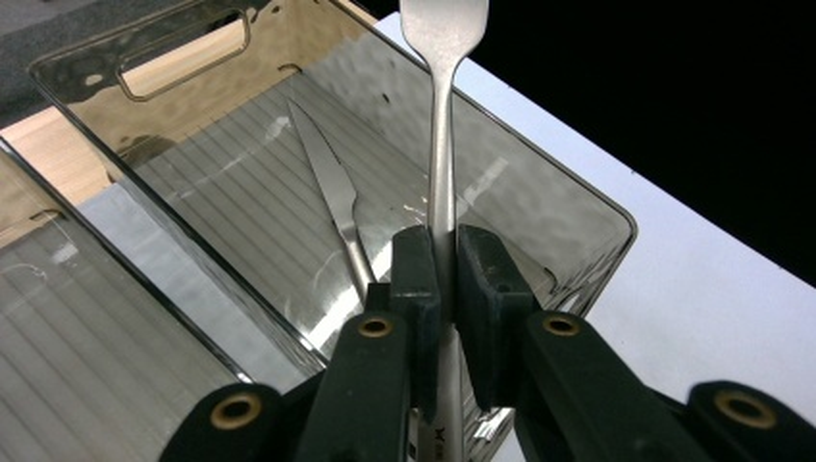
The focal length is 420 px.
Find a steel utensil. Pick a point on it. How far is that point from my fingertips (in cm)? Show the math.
Where the fingertips would meet: pixel (443, 259), depth ≈ 11.4 cm
Steel utensil: pixel (335, 183), depth ≈ 27.5 cm
Ahead = object depth − fingertip depth = 27.5 − 11.4 = 16.1 cm
Right of the fingertips ≈ -5.7 cm
Down from the fingertips ≈ -3.9 cm
Straight-line distance = √(ahead² + right² + down²) = √(16.1² + (-5.7)² + (-3.9)²) = 17.5 cm
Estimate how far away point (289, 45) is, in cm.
30.8
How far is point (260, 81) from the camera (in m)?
0.305
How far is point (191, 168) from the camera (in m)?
0.264
